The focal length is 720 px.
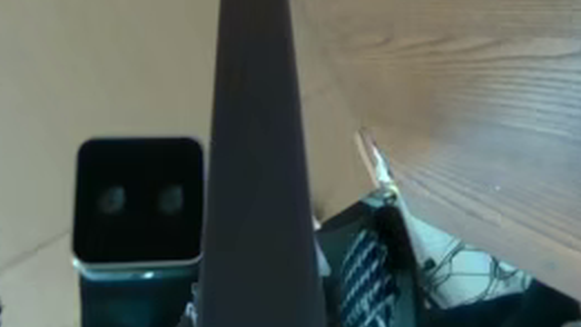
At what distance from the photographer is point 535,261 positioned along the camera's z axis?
67.9 centimetres

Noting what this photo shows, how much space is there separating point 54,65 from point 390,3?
1.233 feet

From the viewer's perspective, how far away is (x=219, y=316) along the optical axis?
0.221ft

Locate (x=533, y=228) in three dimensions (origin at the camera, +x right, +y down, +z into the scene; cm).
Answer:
(21.2, 5.5, 64.4)

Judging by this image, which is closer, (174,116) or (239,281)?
(239,281)

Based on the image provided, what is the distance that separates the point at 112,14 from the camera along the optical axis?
787mm

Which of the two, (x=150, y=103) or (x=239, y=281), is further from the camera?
(x=150, y=103)

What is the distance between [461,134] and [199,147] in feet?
1.538

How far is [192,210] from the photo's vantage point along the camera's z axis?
0.742 ft

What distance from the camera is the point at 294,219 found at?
0.250 ft

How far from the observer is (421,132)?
2.436 feet

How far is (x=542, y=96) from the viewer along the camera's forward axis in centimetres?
51.4

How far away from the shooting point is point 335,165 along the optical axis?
90.7cm

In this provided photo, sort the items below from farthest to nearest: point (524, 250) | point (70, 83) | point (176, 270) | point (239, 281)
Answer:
point (70, 83), point (524, 250), point (176, 270), point (239, 281)

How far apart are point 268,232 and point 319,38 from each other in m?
0.802

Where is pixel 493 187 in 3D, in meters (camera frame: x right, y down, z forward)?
(0.186, 0.021, 0.673)

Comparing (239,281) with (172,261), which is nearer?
(239,281)

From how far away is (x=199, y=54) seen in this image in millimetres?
830

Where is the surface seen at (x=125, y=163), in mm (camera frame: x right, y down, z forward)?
(-52, 0, 228)

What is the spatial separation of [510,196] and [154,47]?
0.417 m

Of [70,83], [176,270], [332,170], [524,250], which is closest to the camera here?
[176,270]

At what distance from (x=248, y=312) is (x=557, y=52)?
446mm

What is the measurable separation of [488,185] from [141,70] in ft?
1.302
